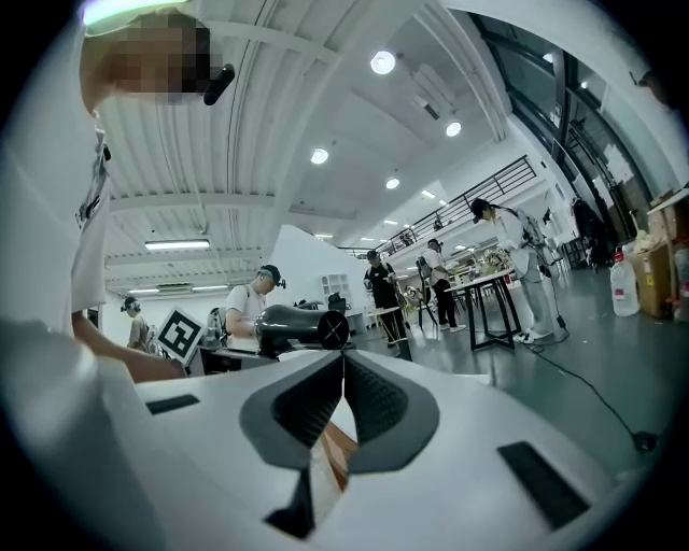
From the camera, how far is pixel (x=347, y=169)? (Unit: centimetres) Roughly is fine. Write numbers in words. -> five hundred fifty-three centimetres
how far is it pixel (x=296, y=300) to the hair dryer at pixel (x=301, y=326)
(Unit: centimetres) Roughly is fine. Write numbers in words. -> three hundred seventy-two centimetres
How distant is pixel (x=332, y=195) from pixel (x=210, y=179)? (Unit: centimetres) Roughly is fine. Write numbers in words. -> five hundred seventy centimetres
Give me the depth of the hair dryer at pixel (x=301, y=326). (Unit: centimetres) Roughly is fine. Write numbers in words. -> twenty-one centimetres
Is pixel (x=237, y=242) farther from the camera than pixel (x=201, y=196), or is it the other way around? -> pixel (x=237, y=242)
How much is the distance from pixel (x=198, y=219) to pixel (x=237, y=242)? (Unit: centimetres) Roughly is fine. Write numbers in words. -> one hundred nine centimetres
